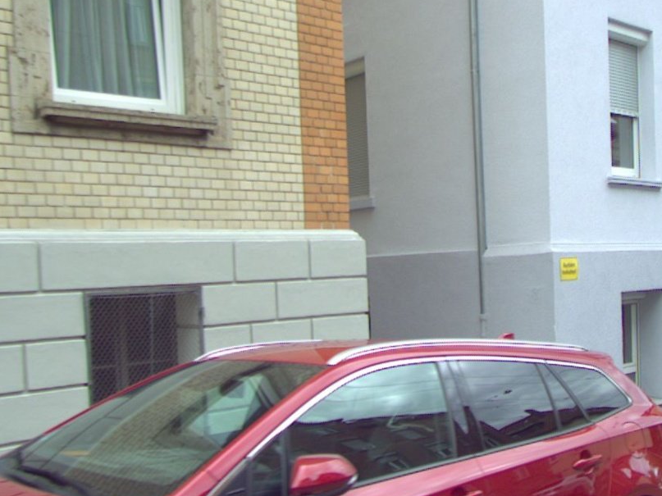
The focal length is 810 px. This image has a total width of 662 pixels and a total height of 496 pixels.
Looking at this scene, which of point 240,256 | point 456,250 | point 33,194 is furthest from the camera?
point 456,250

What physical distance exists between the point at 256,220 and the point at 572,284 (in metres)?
4.30

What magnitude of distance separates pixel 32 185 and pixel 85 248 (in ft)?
1.70

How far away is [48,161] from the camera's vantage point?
18.3ft

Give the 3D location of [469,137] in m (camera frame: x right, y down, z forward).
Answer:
(1.70, -1.30, 10.12)

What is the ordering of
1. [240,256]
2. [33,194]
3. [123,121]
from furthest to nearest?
[240,256] → [123,121] → [33,194]

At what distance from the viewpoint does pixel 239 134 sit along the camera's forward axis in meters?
6.55

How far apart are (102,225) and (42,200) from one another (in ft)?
1.44

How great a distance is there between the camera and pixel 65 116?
562 cm

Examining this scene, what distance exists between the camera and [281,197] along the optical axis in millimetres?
6788

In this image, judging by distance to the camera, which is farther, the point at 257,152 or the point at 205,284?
the point at 257,152

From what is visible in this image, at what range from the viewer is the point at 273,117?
6784mm

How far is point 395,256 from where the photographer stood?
36.3ft

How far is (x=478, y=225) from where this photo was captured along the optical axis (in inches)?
393

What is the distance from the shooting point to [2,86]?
540 cm

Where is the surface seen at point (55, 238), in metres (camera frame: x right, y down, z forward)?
(-1.84, -0.06, 5.49)

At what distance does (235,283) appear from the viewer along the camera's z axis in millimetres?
6361

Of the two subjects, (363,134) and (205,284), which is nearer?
(205,284)

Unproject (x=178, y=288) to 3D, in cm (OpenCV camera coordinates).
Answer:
(-113, 29, 604)

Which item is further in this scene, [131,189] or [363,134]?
[363,134]

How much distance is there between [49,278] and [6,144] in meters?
0.87

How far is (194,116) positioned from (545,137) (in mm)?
4644

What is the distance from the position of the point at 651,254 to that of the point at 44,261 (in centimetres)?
773
